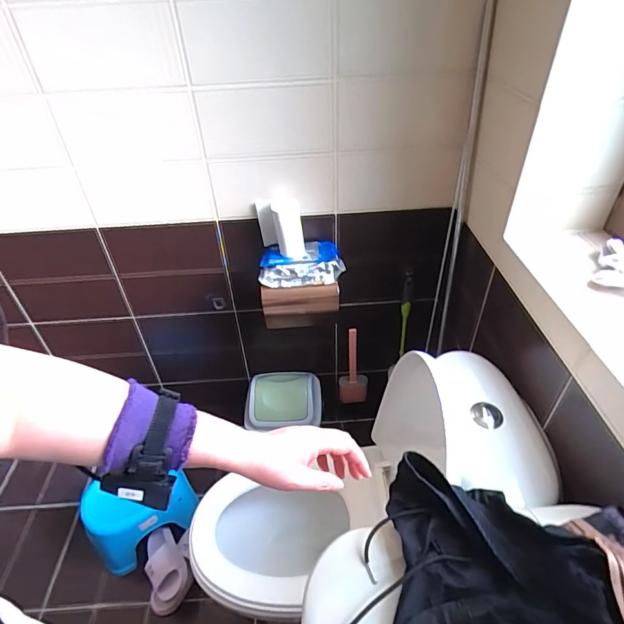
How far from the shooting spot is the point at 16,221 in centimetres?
104.6

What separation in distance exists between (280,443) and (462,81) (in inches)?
33.47

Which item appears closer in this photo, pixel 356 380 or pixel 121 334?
pixel 121 334

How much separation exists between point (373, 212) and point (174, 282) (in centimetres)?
58.2

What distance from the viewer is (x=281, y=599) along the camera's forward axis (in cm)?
83.2

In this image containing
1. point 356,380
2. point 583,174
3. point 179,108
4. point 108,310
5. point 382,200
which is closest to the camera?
point 583,174

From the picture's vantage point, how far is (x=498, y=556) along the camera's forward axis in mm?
458

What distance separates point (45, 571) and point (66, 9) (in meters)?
1.51

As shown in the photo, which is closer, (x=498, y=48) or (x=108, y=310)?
(x=498, y=48)

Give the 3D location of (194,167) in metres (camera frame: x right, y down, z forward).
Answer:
(-0.277, -0.340, 0.991)

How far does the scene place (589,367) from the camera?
0.60 m

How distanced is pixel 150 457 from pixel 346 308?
35.87 inches

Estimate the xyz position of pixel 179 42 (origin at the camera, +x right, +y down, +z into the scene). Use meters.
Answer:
(-0.288, -0.587, 0.919)

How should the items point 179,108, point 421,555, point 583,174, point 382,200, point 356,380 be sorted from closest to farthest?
point 421,555
point 583,174
point 179,108
point 382,200
point 356,380

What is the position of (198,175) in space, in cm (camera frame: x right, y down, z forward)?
(-26.9, -32.4, 99.9)

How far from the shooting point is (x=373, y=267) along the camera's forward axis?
3.919 ft

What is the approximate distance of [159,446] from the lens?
399 millimetres

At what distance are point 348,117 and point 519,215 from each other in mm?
432

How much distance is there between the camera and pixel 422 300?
1221 millimetres

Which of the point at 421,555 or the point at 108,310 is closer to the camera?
the point at 421,555

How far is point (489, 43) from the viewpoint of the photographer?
82.0 cm

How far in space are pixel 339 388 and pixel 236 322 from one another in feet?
1.46

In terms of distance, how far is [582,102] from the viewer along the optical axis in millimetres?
649
